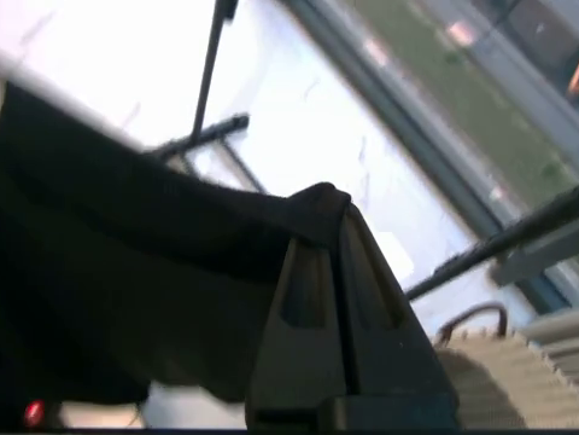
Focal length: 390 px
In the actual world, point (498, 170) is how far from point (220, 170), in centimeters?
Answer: 94.7 centimeters
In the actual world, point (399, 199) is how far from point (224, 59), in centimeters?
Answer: 80.3 centimeters
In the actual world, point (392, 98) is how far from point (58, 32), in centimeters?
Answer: 117.8 centimeters
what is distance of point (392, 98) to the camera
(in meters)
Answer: 1.523 meters
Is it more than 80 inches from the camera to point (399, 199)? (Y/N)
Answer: N
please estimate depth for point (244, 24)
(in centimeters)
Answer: 152.7 centimeters
